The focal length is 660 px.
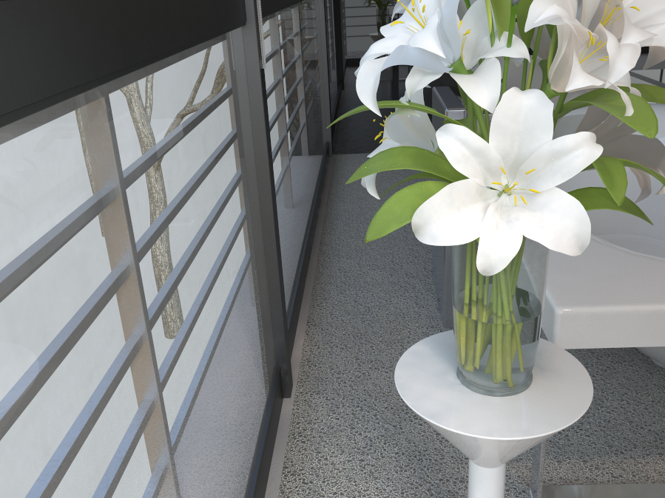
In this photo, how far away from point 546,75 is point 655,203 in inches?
84.2

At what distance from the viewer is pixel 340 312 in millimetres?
2274

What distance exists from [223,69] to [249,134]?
4.43m

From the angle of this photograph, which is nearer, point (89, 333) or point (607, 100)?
point (607, 100)

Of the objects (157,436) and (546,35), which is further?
(157,436)

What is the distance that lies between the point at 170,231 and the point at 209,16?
1.95ft

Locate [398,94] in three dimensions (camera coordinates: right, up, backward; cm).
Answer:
(42, 98, -411)

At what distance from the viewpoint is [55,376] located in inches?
69.2

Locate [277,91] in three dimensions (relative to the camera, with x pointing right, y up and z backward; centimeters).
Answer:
(-24, 70, -290)

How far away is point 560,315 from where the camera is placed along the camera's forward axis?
118 centimetres

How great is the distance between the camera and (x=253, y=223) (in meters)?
2.28

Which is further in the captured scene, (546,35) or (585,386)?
(585,386)

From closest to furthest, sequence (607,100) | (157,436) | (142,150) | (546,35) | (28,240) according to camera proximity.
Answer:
(607,100) < (546,35) < (28,240) < (157,436) < (142,150)

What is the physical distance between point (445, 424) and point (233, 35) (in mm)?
1823

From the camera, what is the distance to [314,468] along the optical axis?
5.13 ft

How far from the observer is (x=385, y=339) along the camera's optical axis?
2088 millimetres

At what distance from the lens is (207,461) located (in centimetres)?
247

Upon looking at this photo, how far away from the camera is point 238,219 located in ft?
8.11

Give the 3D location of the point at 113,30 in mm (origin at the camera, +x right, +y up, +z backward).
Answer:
(-227, 227, -684)

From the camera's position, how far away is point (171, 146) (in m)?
2.74

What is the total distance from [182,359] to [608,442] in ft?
3.40

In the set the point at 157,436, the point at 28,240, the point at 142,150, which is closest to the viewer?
the point at 28,240

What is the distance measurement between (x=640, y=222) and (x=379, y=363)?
1.44 metres
